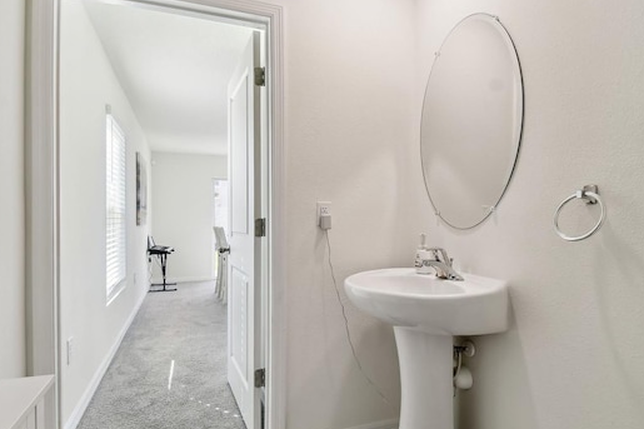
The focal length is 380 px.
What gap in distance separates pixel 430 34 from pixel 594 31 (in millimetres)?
888

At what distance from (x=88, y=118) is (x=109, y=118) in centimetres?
74

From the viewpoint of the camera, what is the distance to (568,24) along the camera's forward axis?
1.15 metres

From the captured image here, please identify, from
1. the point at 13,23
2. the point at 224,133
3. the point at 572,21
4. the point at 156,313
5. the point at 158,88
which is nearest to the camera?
the point at 572,21

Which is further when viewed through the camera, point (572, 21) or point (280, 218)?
point (280, 218)

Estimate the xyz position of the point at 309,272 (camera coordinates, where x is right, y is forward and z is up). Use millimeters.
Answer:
(-55, 1766, -272)

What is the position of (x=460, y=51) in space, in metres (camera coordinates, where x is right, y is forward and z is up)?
(0.60, 1.63, 0.70)

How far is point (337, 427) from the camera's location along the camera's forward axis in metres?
1.79

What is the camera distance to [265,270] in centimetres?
177

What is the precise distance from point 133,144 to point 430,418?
14.2 feet

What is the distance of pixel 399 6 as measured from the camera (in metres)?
1.97

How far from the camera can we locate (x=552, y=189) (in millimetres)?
1183

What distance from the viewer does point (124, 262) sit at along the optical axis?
149 inches

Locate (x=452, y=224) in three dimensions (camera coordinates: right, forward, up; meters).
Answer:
(0.59, 1.66, -0.05)

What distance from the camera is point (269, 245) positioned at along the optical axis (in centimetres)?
173

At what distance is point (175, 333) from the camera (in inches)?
149

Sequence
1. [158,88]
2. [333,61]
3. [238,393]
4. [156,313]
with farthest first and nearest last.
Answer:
[156,313]
[158,88]
[238,393]
[333,61]

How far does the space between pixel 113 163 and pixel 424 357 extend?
3.10 metres

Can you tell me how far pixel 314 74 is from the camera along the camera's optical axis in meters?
1.79

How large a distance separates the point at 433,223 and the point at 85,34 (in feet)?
7.67

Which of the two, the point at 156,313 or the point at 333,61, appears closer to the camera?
the point at 333,61

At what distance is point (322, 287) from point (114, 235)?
245cm
